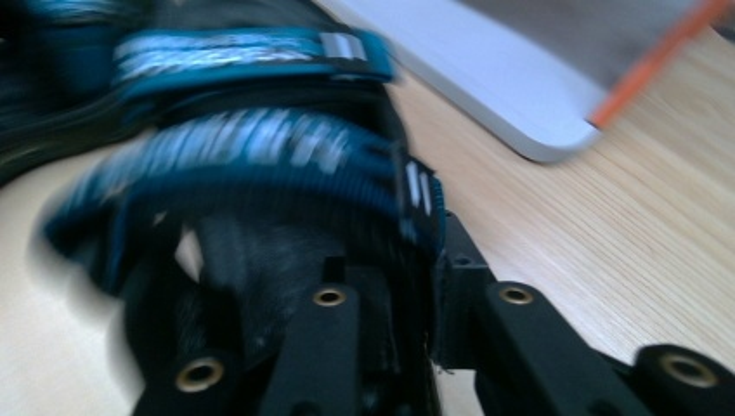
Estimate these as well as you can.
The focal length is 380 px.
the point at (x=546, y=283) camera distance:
0.16 m
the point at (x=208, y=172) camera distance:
0.08 m
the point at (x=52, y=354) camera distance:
0.14 m
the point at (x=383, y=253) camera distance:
0.08 m
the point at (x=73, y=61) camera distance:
0.16 m
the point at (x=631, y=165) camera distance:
0.19 m
